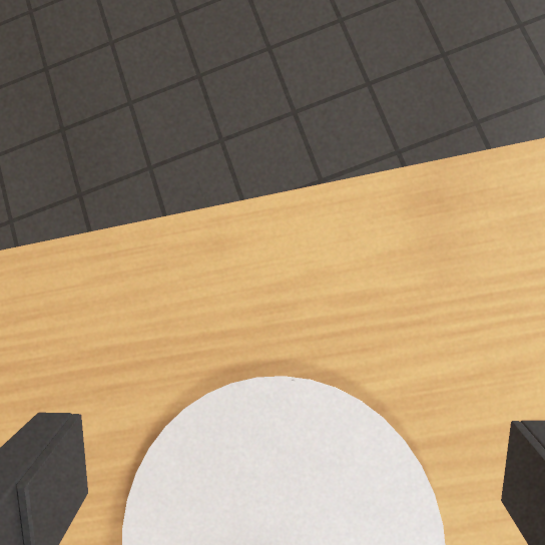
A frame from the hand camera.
estimated depth of the coaster at <281, 478>: 17 centimeters.
camera depth of the surface at <113, 112>: 21 centimeters.
lens-to-surface at <405, 96> distance: 19 centimeters.
the surface at <313, 41> distance from lens: 20 centimeters.
depth to the surface at <430, 513>: 16 centimeters.
